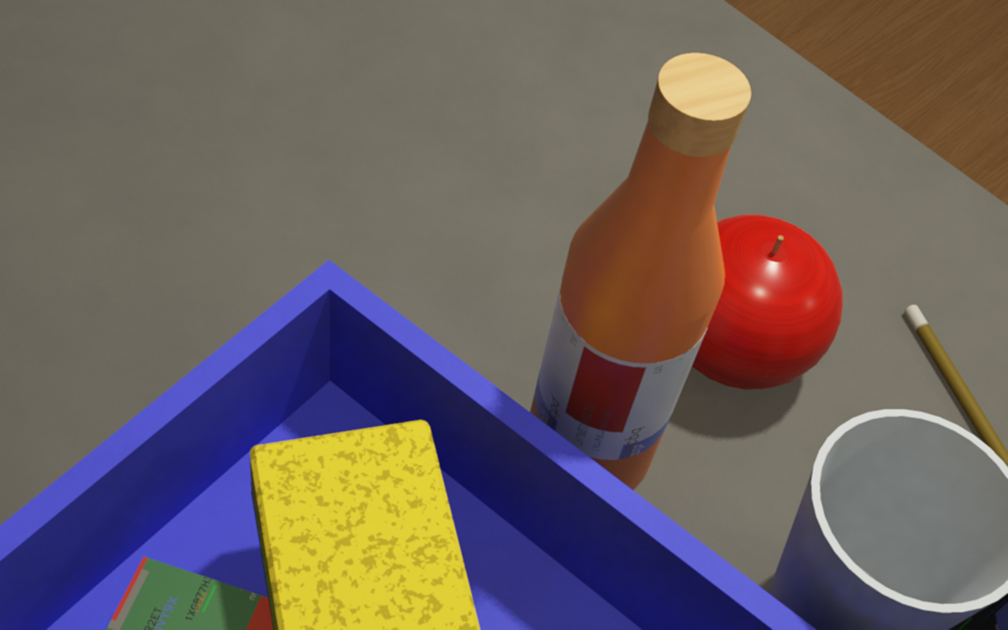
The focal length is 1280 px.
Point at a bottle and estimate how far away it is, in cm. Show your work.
Pixel: (644, 276)
Opposite edges: (575, 232), (721, 292)
Size in the image = √((721 − 575)² + (292 − 232)²) = 158 px
Real size ≈ 5.8 cm
Depth = focal length × real size / size in the image = 1280 × 5.8 / 158 = 47.0 cm
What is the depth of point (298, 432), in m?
0.58
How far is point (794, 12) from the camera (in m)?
1.78
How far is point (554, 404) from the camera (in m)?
0.53
